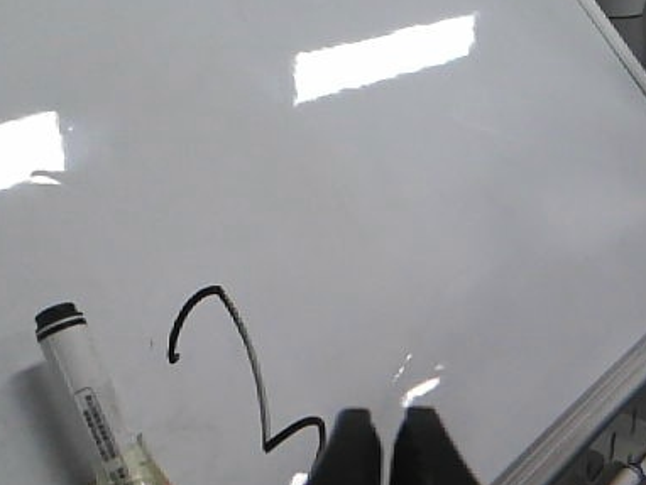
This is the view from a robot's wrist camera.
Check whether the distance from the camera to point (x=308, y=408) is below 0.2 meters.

No

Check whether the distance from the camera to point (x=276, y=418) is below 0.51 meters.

Yes

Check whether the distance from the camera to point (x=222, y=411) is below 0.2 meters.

No

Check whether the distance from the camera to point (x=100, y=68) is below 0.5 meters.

Yes

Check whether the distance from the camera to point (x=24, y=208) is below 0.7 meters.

Yes

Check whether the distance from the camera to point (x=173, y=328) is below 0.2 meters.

No

